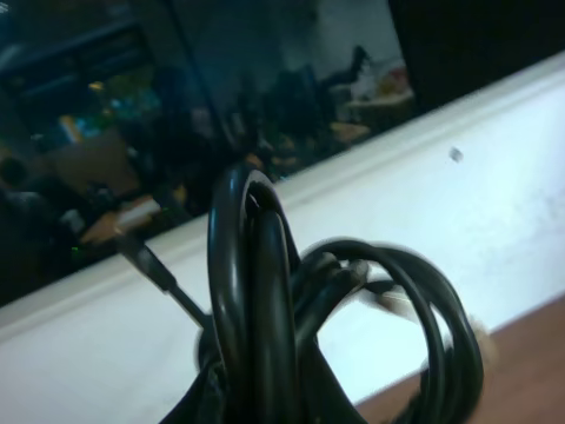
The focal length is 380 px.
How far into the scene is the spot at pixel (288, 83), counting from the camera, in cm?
54.1

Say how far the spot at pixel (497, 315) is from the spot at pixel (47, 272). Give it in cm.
72.8

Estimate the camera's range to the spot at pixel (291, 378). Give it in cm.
6.7

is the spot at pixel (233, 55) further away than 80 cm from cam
Nope

